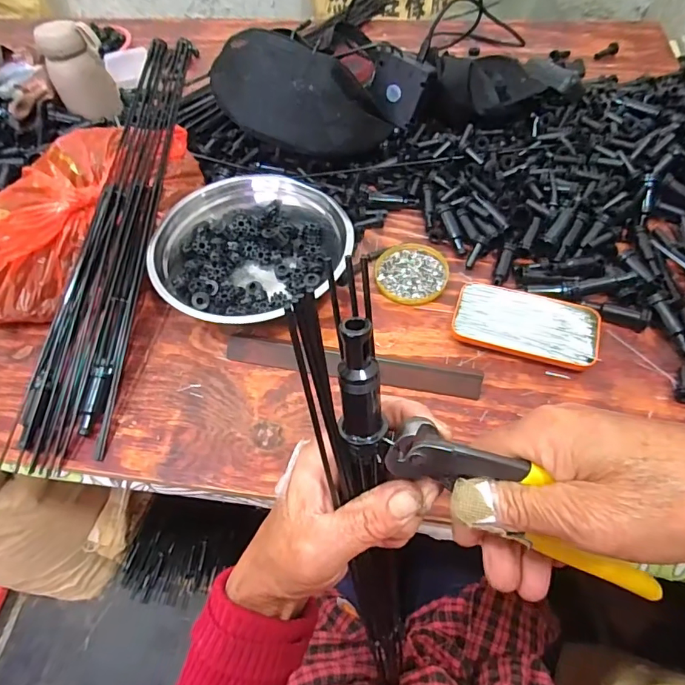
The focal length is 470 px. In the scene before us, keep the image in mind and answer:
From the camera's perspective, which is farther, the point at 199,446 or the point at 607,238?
the point at 607,238

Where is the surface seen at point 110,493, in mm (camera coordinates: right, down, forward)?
(-485, 315, 990)

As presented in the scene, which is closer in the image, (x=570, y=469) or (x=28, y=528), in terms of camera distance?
(x=570, y=469)

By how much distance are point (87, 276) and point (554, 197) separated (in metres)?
0.541

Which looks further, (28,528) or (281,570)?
(28,528)

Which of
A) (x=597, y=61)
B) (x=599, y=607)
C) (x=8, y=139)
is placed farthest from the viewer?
(x=599, y=607)

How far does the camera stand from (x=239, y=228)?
1.944 feet

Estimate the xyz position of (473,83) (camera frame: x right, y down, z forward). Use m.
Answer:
(0.173, -0.340, 0.624)

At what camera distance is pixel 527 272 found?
0.531m

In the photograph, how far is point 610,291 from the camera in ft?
1.701

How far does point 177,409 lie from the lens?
19.30 inches

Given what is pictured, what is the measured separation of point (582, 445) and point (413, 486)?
0.269ft

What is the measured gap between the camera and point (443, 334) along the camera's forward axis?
0.519m

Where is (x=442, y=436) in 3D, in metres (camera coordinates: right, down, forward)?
(0.048, 0.045, 0.226)

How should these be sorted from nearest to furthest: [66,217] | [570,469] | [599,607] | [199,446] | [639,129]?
[570,469] → [199,446] → [66,217] → [639,129] → [599,607]

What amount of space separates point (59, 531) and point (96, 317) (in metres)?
0.659

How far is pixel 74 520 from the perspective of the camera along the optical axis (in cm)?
95.1

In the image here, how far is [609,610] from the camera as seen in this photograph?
983mm

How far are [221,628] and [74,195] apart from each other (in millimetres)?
483

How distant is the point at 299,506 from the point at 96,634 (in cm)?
110.4

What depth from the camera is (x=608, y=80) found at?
0.740 m

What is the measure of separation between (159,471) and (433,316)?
32.7cm

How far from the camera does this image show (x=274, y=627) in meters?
0.271
